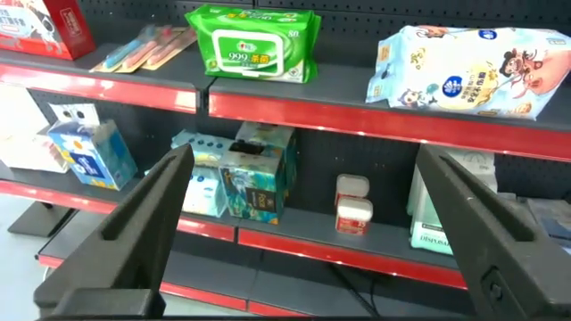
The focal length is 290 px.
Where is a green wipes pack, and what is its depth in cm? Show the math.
Location: (253, 43)
Edges: (198, 40), (313, 47)
Apparent size = sqrt((313 - 198)**2 + (47 - 40)**2) = 115 px
Actual size ~ 18.5 cm
Depth = focal length * actual size / apparent size = 290 * 18.5 / 115 = 46.7 cm
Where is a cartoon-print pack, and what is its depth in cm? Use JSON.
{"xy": [464, 72], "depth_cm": 38.1}
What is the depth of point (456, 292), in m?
0.95
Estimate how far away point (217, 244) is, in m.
1.05
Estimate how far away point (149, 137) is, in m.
0.94
